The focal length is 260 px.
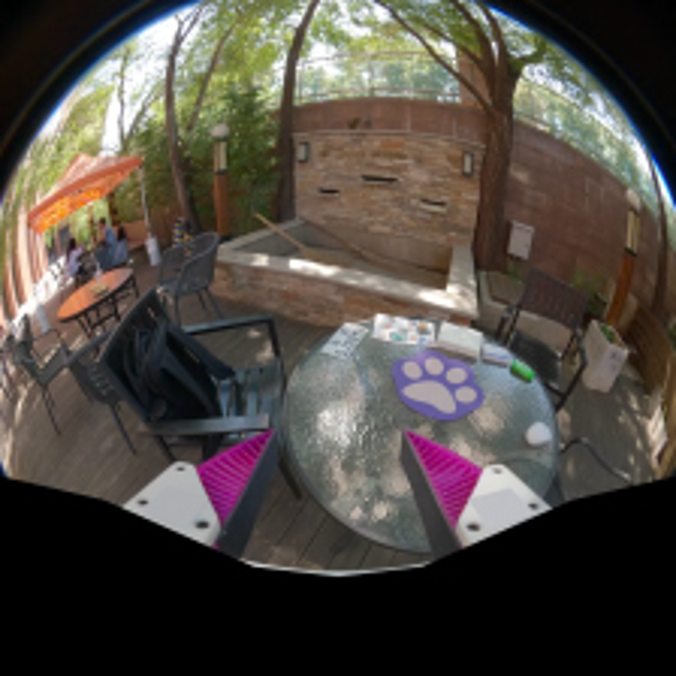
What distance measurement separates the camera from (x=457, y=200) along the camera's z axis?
2.678m

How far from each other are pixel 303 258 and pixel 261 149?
5.533 ft

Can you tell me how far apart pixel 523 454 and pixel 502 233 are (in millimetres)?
3284

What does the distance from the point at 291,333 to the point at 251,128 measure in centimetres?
288.8

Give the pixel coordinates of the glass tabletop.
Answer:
[348,454]

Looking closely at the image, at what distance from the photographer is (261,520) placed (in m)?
0.944

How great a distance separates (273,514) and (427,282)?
2.786m

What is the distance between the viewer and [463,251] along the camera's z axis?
8.856 ft

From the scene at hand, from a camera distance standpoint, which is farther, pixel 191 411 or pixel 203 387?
pixel 203 387

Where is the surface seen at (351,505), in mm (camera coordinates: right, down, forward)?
(25, 313, 418)

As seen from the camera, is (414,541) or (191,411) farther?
(191,411)

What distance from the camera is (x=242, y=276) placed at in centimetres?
229.0

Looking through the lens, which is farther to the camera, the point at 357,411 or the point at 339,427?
the point at 357,411

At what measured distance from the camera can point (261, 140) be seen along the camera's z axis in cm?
265.8

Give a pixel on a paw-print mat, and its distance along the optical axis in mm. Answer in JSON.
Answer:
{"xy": [442, 381], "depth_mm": 682}

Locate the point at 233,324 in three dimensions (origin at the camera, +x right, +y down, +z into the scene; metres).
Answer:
(-0.448, -0.055, 1.072)

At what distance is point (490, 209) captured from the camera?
8.045 feet

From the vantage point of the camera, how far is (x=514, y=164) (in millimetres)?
2190

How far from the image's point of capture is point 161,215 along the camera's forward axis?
4.053 m
